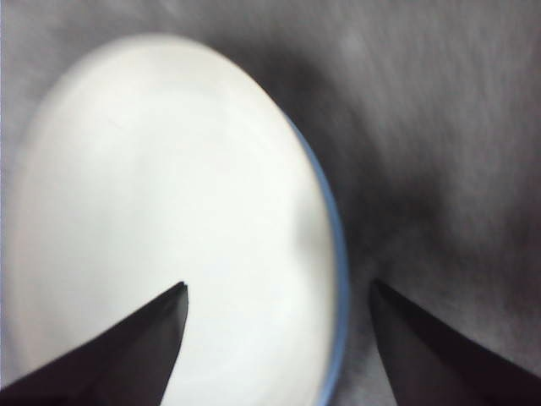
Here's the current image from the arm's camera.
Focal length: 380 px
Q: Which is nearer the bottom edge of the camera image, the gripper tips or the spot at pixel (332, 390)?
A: the spot at pixel (332, 390)
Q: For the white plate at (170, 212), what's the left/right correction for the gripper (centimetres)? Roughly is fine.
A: left by 6 cm
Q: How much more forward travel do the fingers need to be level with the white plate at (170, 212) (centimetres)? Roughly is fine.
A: 8 cm
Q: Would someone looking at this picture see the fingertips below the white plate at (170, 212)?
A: yes
